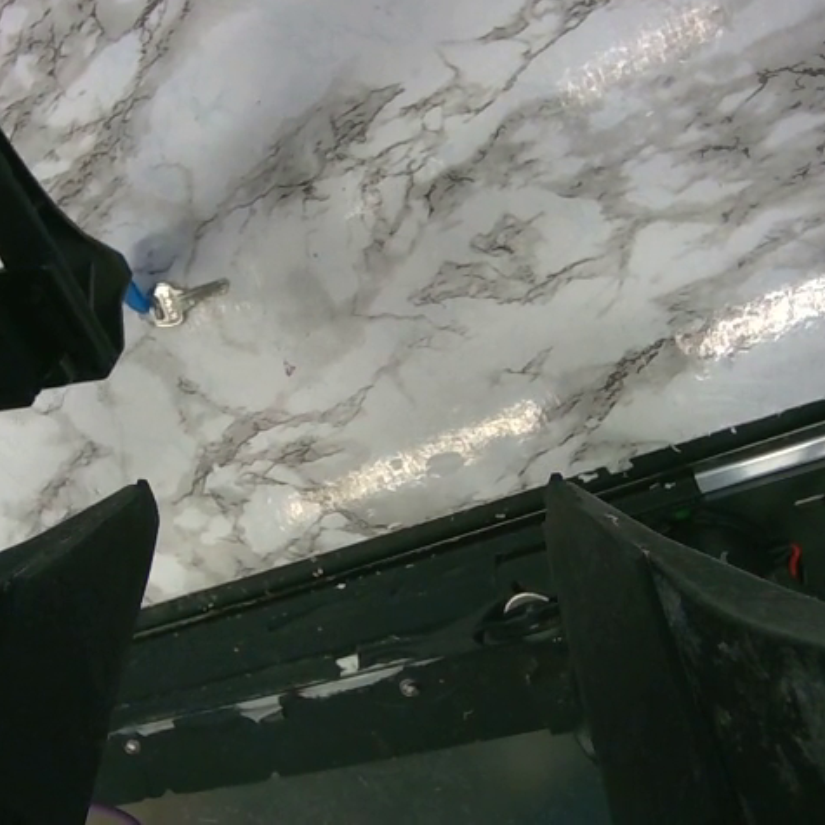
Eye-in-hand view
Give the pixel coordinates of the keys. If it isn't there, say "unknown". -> (164,299)
